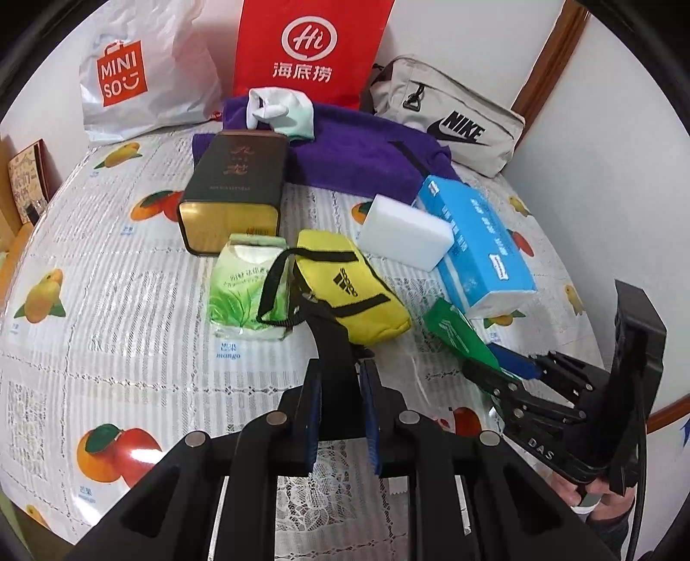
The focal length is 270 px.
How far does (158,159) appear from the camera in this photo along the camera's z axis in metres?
0.256

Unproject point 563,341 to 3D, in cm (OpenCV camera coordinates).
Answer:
(31.6, 6.0, 27.4)

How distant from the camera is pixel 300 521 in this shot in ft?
0.407

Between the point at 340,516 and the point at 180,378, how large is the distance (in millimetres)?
143

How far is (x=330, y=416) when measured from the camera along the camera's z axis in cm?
10.4

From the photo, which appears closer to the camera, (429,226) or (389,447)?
(389,447)

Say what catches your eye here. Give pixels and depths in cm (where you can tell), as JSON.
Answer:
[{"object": "red paper bag", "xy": [308, 48]}, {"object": "beige pouch", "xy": [449, 117], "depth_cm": 37.9}, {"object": "white plastic bag", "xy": [142, 82]}, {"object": "fruit-print cloth", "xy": [108, 345]}]

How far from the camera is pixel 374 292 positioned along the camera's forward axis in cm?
20.5

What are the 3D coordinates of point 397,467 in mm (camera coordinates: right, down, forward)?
(16, 47, 62)

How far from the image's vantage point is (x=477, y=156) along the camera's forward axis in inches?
17.08

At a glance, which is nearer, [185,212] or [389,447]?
[389,447]

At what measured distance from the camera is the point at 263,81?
12.40 inches

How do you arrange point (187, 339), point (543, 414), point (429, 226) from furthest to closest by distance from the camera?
point (429, 226) → point (187, 339) → point (543, 414)

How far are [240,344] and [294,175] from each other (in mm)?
197

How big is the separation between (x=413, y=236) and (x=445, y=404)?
14.7 cm

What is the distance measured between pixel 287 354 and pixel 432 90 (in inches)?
19.95

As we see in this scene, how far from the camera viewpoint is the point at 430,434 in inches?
2.61

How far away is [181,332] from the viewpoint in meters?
0.168
